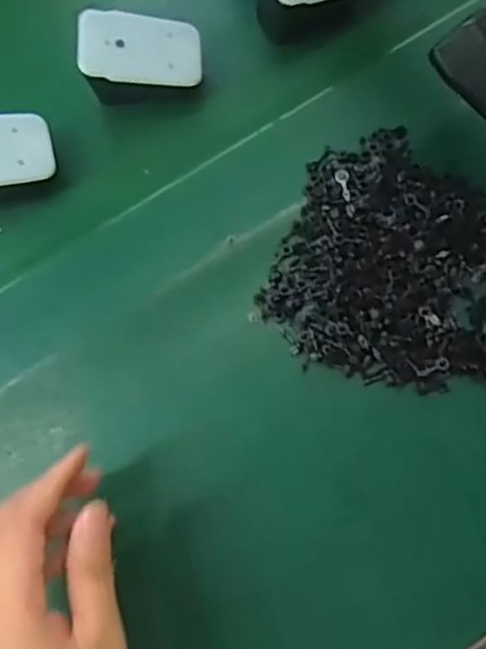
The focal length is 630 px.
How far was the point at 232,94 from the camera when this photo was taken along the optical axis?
39.5cm

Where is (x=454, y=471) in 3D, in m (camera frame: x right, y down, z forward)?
(0.116, 0.080, 0.340)

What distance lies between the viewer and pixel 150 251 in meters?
0.37

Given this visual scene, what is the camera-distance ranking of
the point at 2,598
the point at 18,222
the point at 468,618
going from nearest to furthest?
the point at 2,598 → the point at 468,618 → the point at 18,222

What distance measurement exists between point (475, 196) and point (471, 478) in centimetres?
15.9

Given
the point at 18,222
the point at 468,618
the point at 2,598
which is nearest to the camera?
the point at 2,598

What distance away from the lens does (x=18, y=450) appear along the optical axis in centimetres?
34.9

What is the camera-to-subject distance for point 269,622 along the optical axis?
334mm

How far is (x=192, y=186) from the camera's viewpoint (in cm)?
38.4

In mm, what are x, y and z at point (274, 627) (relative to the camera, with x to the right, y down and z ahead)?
(17, 160, 333)

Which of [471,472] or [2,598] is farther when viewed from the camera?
[471,472]

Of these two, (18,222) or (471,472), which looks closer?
(471,472)

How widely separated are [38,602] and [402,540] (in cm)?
18.7

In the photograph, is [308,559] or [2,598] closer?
[2,598]

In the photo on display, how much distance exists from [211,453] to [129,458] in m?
0.04

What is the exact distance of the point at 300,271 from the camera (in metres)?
0.36

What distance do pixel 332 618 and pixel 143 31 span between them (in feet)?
1.13

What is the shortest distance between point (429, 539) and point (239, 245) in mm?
194

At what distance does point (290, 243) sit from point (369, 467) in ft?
0.44

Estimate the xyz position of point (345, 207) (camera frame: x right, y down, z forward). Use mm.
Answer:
(59, -67, 357)

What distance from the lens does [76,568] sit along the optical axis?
0.881 ft

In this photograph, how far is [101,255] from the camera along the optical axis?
37.6 cm

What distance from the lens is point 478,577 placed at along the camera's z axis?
0.33 m
